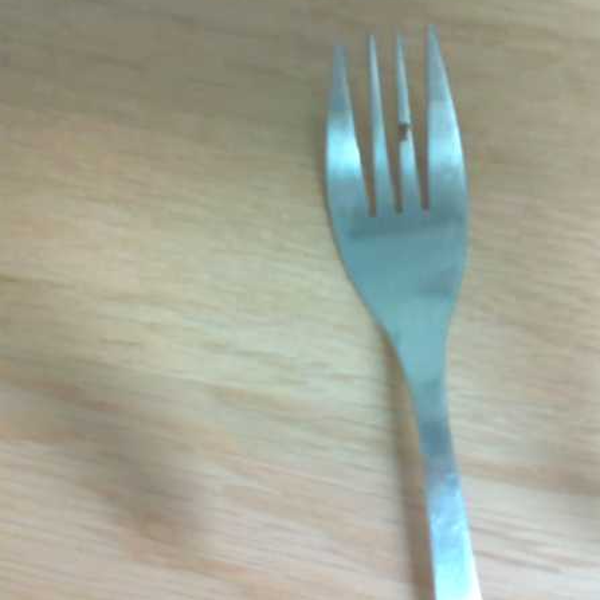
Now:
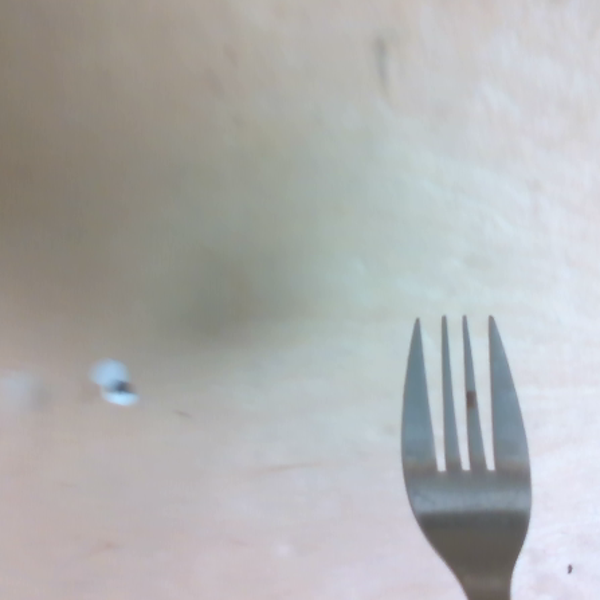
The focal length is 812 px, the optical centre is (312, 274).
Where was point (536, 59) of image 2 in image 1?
out of view
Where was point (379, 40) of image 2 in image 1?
out of view
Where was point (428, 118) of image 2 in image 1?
out of view
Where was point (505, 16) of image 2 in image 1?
out of view
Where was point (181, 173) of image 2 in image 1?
out of view
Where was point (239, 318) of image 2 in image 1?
out of view
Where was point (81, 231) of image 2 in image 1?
out of view
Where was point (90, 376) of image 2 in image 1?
out of view
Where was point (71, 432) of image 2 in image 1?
out of view
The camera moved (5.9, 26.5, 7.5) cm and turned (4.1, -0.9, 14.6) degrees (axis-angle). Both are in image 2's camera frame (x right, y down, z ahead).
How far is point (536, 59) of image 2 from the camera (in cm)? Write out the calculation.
In image 1: out of view, so can't triangulate
Depth ~ 27.0 cm
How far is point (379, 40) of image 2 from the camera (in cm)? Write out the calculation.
In image 1: out of view, so can't triangulate
Depth ~ 27.3 cm
